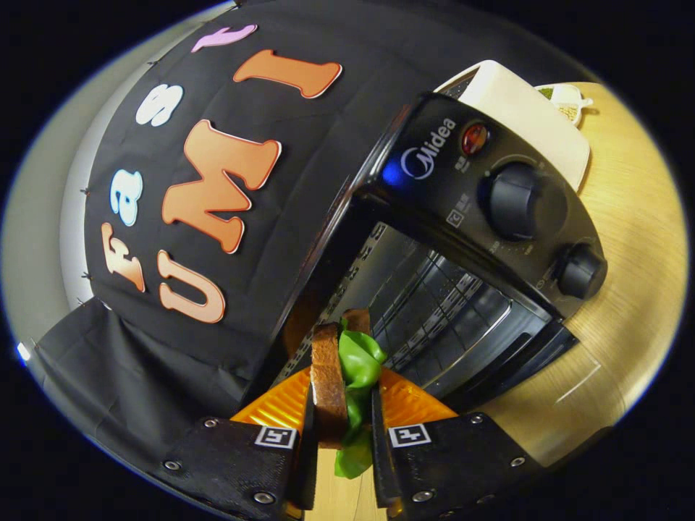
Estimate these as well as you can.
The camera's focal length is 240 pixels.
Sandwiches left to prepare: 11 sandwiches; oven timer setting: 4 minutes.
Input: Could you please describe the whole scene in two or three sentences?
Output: A gripper with orange fingers holds brown bread slices with a green leafy piece in front of a black Midea toaster oven on a light wooden surface. Behind it, a black cloth backdrop carries colourful letters spelling "Fast UMI". Some white items sit behind the oven.
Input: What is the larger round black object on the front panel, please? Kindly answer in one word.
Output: Knob
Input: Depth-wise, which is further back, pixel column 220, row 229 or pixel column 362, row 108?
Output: pixel column 220, row 229
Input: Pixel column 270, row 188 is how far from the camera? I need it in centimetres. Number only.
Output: 51.7
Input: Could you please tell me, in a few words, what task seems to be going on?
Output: Putting a sandwich in the oven
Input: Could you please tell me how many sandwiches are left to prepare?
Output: There are 11 sandwiches left to prepare.
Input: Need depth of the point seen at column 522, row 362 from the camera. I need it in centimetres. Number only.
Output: 12.3
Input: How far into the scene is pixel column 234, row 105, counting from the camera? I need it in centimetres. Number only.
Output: 42.0
